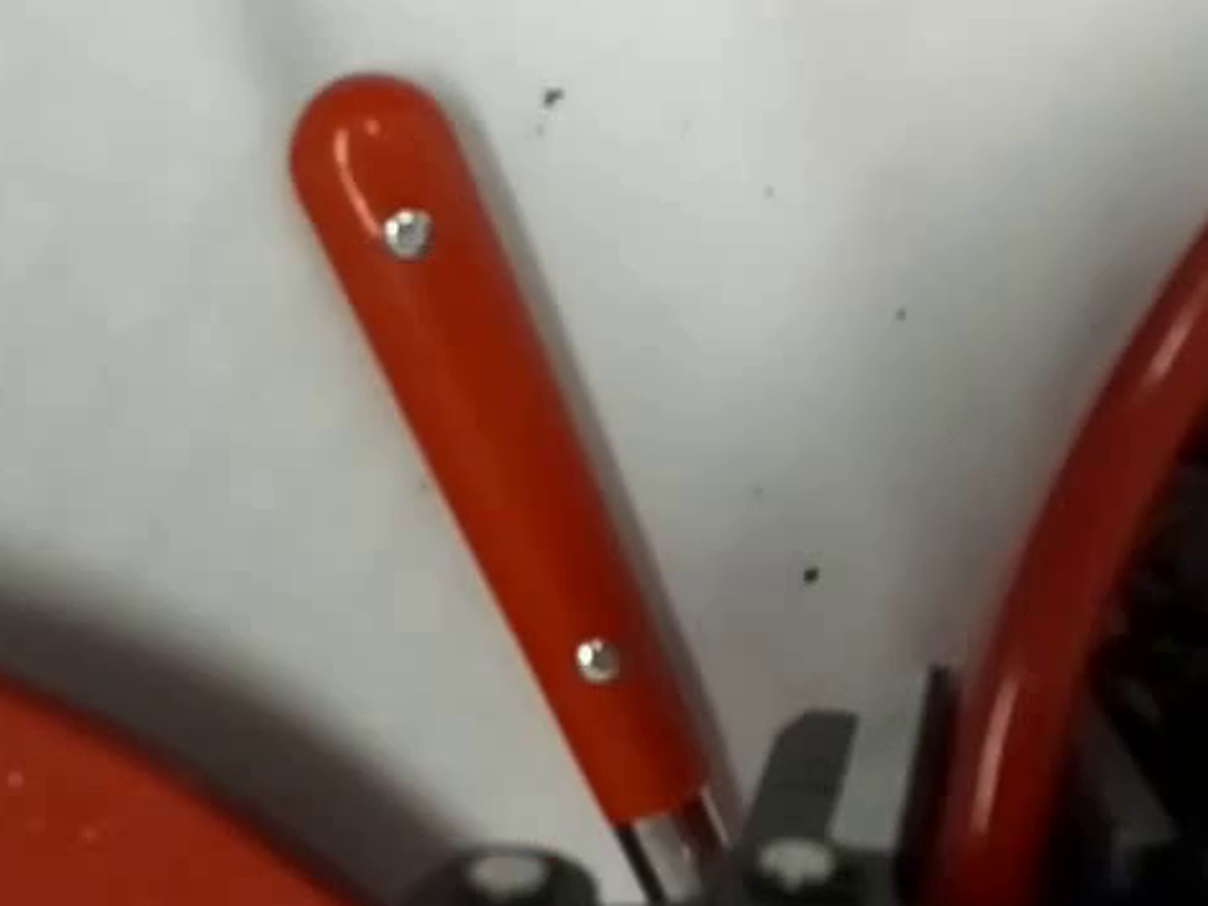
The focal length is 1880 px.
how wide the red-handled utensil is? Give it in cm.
about 1.6 centimeters
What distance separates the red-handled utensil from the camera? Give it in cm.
about 19.8 centimeters
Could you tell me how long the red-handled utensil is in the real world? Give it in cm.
about 8.6 centimeters
